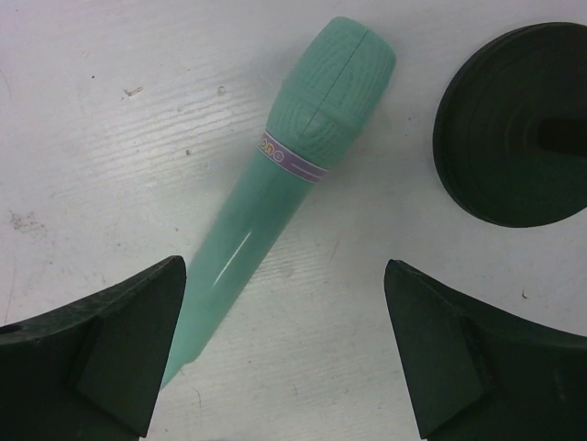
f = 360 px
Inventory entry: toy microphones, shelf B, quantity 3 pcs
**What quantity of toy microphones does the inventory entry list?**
3 pcs

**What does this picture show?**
A mint-green toy microphone with a purple band lies on a scuffed white surface between two dark gripper fingers, with part of another dark object at the right edge.

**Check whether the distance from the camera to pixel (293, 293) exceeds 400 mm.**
no

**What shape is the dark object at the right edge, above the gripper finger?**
Round, like a disc

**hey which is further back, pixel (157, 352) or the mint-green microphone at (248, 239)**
the mint-green microphone at (248, 239)

